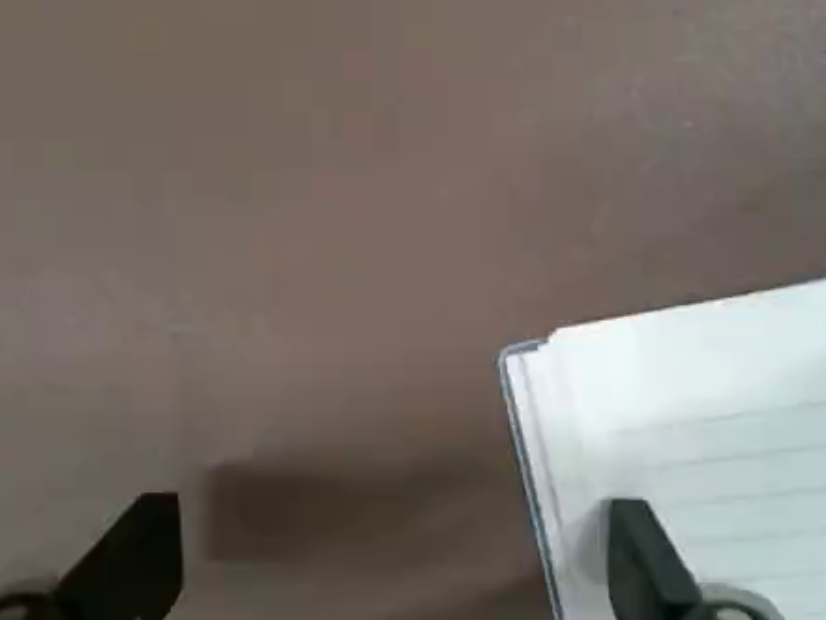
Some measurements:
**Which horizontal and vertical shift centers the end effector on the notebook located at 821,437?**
right 0.083 meters, then up 0.021 meters

